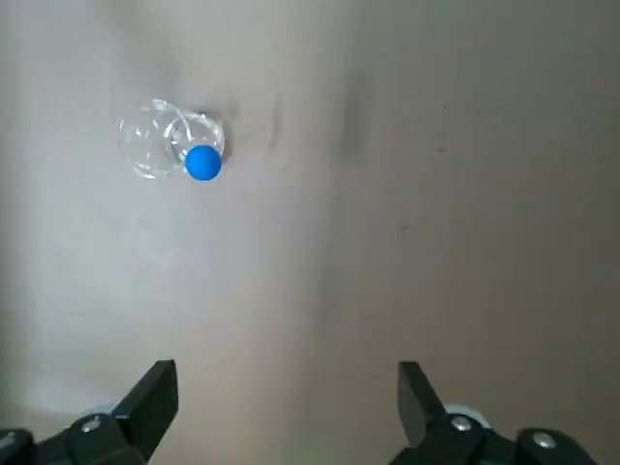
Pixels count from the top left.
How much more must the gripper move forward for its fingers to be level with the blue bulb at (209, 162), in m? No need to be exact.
0.28
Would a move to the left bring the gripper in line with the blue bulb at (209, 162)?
yep
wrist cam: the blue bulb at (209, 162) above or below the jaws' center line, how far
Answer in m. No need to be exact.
0.10 up
